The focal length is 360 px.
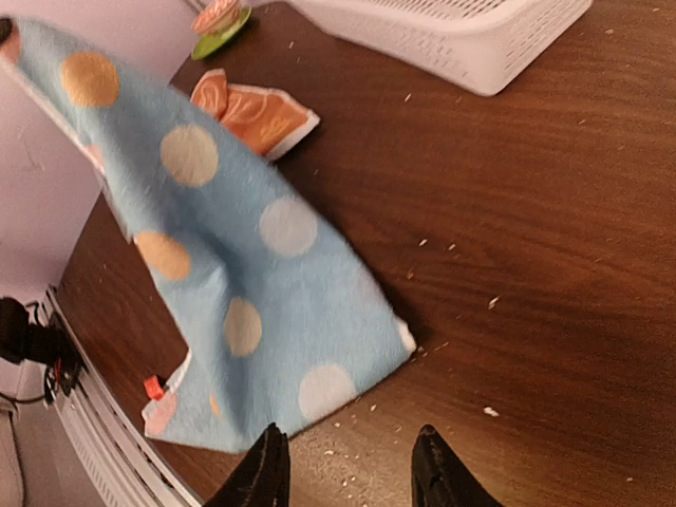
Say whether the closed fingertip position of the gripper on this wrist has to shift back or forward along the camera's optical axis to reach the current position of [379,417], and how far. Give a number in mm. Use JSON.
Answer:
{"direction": "forward", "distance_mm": 123}

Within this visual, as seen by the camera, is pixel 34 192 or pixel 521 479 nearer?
pixel 521 479

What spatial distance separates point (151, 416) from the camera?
0.298m

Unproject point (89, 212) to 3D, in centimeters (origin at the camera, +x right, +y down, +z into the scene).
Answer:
(-53.4, -8.1, 62.0)

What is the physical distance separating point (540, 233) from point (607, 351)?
88mm

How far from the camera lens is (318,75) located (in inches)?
15.18

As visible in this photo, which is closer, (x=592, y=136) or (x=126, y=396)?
(x=592, y=136)

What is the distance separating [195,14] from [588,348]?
3.164 ft

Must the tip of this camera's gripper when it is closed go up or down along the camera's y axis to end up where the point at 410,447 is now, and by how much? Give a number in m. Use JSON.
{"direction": "down", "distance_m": 0.068}

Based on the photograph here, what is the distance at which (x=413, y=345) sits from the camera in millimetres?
216

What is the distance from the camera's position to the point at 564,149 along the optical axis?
222mm

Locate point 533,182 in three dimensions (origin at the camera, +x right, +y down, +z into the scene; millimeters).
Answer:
(134, -49, 225)

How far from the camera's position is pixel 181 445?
0.276 meters

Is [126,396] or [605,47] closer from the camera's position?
[605,47]

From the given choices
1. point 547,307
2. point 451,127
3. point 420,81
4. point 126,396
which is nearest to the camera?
point 547,307

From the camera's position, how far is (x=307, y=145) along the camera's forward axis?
34.2cm

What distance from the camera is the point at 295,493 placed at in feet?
0.707

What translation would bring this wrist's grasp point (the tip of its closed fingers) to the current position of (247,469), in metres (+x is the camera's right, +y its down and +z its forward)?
(-0.023, -0.005, -0.023)

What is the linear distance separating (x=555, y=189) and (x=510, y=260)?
62 millimetres

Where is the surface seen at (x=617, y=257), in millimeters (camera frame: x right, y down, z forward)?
(173, 4, 180)

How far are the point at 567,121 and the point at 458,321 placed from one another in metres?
0.176

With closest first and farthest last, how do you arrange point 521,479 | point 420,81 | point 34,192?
point 521,479 < point 420,81 < point 34,192

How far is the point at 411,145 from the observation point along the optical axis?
0.286m

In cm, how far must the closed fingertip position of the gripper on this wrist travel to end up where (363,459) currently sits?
14.1

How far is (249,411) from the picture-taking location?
0.249 metres

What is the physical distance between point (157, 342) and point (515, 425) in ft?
1.120

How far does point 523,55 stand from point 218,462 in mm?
413
